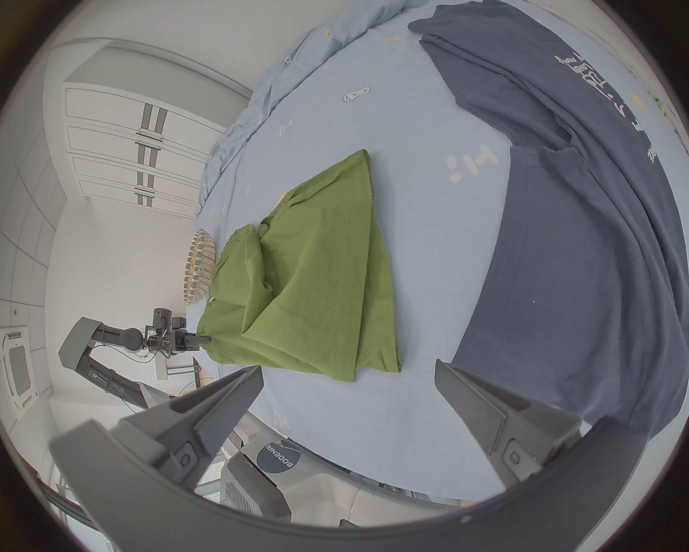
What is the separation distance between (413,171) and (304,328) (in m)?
0.197

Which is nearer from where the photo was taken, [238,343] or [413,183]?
[413,183]

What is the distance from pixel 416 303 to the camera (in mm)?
162

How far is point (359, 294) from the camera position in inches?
6.85

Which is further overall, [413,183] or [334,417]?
[334,417]

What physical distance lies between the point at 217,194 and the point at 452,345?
3.353ft

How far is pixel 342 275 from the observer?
6.82 inches

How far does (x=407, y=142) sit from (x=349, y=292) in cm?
18.4

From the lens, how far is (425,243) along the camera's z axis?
16.2 cm

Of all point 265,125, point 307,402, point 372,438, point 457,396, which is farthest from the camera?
point 265,125

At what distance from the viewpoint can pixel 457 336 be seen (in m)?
0.136

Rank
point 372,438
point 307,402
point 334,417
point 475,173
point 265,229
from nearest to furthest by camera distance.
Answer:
point 475,173 < point 372,438 < point 334,417 < point 307,402 < point 265,229

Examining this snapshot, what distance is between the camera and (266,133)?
47.0cm

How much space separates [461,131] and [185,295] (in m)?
0.889

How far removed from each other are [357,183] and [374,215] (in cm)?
4.5

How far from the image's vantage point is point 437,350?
0.471 feet

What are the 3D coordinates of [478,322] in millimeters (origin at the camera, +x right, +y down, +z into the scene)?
(106, 36, 124)

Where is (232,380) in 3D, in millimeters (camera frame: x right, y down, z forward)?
(-49, 45, 67)

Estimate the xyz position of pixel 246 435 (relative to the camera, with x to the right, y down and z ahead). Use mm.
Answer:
(-211, 342, 296)

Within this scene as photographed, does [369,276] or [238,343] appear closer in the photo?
[369,276]

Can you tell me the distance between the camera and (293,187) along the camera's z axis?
0.311m

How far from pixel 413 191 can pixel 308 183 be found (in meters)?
0.147

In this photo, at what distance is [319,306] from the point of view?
17.4 cm
